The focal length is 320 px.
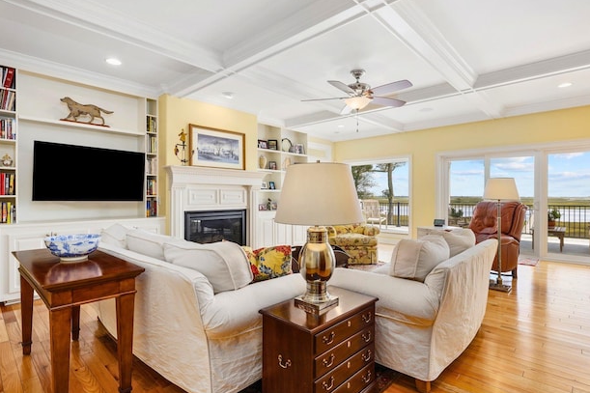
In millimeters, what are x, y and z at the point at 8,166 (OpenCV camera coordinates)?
(-3079, -321, 3487)

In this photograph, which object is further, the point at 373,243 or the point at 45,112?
the point at 373,243

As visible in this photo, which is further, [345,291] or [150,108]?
[150,108]

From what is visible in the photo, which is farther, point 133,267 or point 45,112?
point 45,112

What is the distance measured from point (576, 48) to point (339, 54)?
2.54m

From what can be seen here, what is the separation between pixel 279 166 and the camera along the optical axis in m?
6.57

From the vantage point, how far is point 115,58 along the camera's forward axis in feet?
11.9

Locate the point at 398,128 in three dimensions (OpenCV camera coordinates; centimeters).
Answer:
(221, -144, 682)

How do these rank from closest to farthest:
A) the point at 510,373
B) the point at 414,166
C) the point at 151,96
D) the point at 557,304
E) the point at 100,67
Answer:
the point at 510,373, the point at 557,304, the point at 100,67, the point at 151,96, the point at 414,166

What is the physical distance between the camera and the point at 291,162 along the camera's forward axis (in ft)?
22.8

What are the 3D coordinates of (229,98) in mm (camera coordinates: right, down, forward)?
(-1028, -1531, 5059)

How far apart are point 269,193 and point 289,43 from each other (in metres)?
3.89

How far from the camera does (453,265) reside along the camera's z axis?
6.05 ft

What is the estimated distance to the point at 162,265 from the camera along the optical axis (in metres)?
1.82

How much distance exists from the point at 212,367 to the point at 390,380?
3.66 ft

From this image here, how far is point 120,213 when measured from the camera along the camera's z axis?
4.51m

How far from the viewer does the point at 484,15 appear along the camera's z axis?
2.78m

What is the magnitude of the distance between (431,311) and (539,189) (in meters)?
5.12

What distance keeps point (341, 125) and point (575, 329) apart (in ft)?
16.5

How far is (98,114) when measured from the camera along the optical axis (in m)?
4.14

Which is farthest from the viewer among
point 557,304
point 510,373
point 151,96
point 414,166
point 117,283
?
point 414,166

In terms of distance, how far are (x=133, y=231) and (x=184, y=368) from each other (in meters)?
1.29

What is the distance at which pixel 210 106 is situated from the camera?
16.7ft
